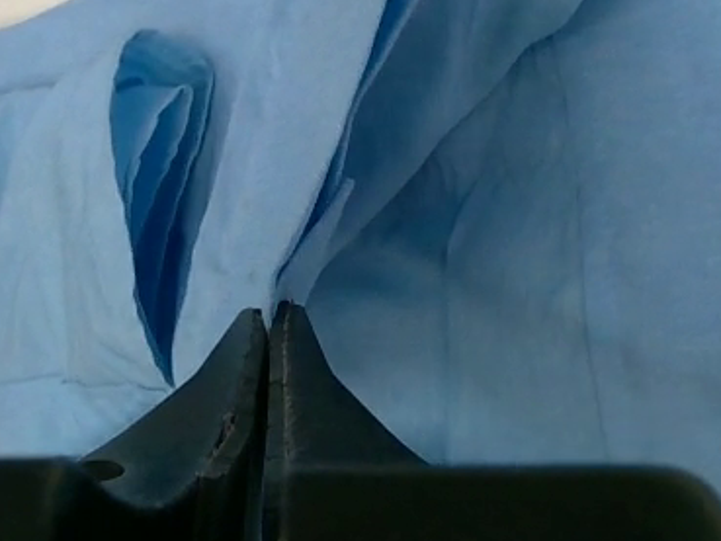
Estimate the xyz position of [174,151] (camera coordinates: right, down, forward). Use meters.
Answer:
(-0.059, -0.038, 0.235)

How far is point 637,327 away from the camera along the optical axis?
0.180m

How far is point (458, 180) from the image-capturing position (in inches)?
7.93

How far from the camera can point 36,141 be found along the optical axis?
267mm

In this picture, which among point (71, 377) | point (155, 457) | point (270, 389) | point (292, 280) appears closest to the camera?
point (155, 457)

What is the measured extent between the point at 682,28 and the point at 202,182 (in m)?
0.139

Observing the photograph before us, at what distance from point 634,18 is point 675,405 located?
0.090 meters

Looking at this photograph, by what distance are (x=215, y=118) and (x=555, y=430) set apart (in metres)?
0.133

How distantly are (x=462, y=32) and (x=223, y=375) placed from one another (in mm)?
121

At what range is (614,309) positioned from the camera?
18.2cm

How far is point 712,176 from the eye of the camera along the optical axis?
0.566 feet

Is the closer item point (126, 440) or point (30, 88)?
point (126, 440)

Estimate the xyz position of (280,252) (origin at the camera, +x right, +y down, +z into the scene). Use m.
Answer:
(-0.018, -0.004, 0.161)

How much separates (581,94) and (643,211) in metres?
0.032

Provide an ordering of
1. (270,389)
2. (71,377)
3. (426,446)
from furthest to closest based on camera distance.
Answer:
(71,377), (426,446), (270,389)

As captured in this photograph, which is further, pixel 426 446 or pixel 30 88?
pixel 30 88

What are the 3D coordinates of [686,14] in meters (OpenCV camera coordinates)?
(0.074, -0.058, 0.175)

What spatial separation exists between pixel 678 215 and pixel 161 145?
151mm

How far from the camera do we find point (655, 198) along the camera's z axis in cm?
17.9

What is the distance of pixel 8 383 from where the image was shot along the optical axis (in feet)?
0.896

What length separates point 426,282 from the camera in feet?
0.680

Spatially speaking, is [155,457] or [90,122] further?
[90,122]

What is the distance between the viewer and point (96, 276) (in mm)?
248
